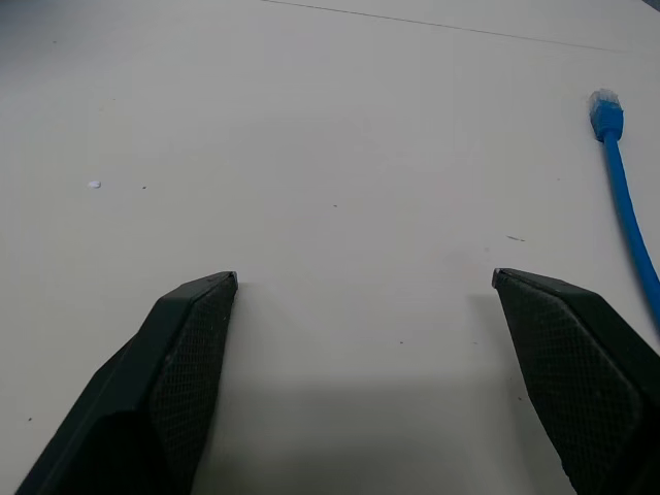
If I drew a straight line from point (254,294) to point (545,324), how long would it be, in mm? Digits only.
67

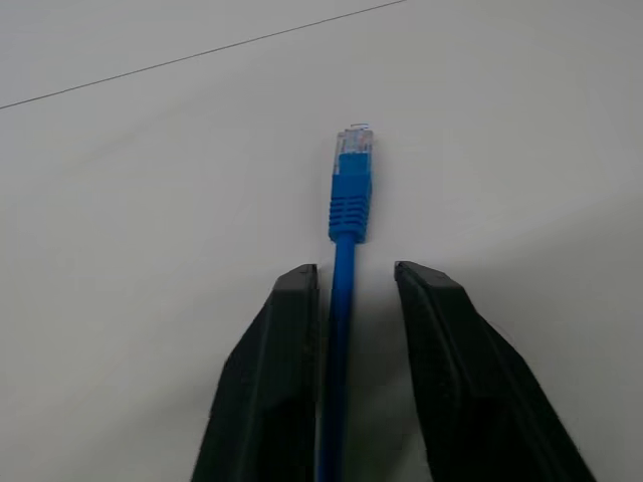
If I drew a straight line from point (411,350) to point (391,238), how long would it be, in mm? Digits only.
38

